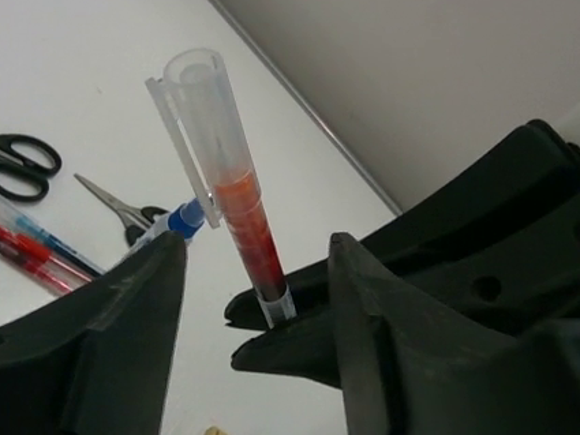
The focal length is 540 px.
Q1. Out of pixel [322, 287] and pixel [138, 138], which is closer in?
A1. pixel [322, 287]

Q2. From pixel [42, 363], how far is pixel [138, 138]?
A2. 49.4 centimeters

Q3. what's the real distance pixel [322, 287] to pixel [416, 92]
A3. 58.5 centimeters

Q4. Compute the depth of pixel [494, 12] in camera coordinates.
A4. 62.0 centimeters

Q5. Quick one: depth of pixel [380, 367]?
A5. 7.8 centimeters

